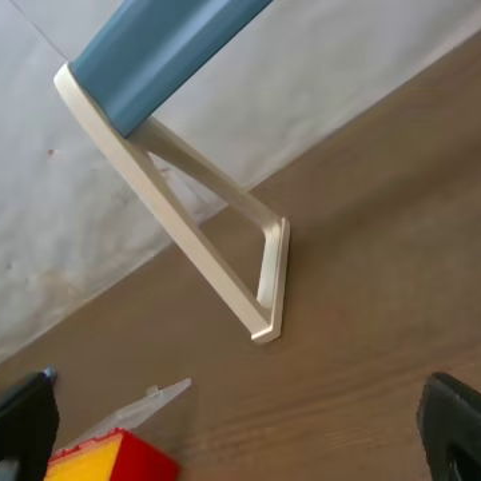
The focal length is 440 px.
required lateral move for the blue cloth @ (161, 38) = left
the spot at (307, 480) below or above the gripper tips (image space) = below
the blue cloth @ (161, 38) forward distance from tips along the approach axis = 0.267 meters
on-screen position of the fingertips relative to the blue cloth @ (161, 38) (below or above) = below
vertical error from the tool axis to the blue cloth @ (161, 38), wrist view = up: 0.055 meters
